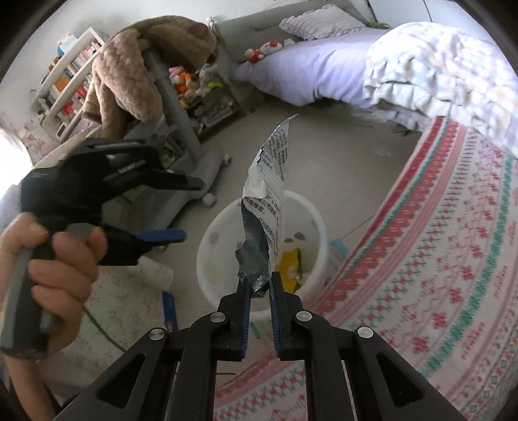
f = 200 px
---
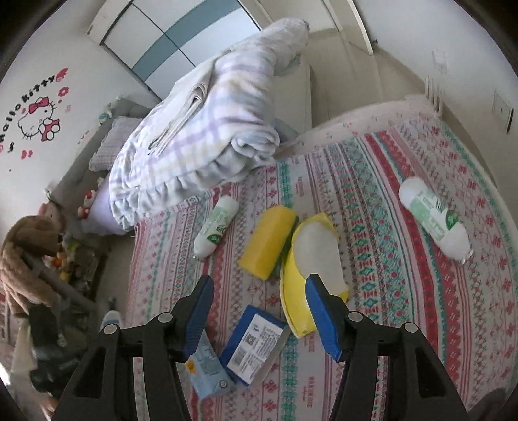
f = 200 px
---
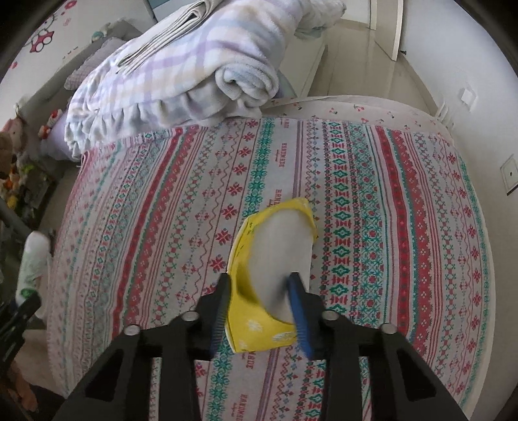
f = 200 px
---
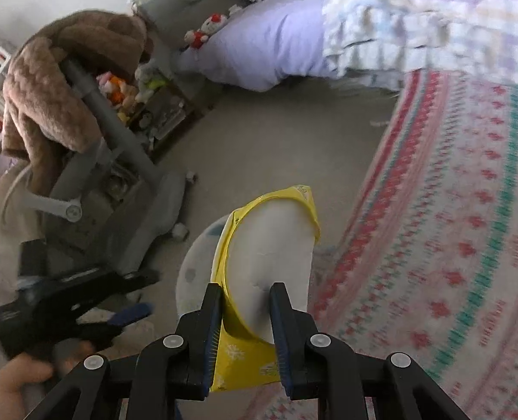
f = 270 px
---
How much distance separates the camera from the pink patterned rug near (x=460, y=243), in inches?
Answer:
7 inches
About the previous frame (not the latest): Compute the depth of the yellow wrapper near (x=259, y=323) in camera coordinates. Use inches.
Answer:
5 inches
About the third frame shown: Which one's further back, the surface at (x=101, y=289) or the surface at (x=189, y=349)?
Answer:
The surface at (x=101, y=289)
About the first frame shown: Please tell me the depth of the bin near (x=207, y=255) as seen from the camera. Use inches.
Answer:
12 inches
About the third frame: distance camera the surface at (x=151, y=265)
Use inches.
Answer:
8 inches
